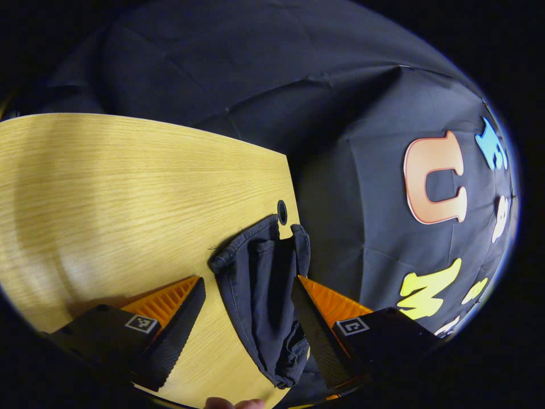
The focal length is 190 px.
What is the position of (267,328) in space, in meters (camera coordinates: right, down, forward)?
(-0.002, 0.194, 0.197)

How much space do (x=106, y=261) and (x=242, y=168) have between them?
0.202 meters

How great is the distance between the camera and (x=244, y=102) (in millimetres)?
466

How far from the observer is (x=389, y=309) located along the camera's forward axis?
0.231 ft

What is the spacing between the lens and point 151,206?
10.2 centimetres

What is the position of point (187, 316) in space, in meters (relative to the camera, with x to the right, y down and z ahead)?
(-0.049, 0.077, 0.081)

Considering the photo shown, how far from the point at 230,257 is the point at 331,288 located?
18.97 inches

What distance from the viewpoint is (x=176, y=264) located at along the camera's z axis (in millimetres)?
113

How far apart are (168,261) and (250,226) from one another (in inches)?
5.06

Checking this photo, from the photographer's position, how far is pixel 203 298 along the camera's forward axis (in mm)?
117

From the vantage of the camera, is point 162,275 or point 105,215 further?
point 162,275

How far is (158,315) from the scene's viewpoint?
0.064 meters

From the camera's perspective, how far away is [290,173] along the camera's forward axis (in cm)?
50.1

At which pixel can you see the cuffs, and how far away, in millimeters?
[260,245], 209 millimeters

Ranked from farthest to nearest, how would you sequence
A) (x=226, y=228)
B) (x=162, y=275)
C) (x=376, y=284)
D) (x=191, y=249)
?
(x=376, y=284) → (x=226, y=228) → (x=191, y=249) → (x=162, y=275)

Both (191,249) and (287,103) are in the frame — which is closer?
(191,249)

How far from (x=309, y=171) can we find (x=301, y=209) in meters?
0.121

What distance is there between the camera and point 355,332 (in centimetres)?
5.7
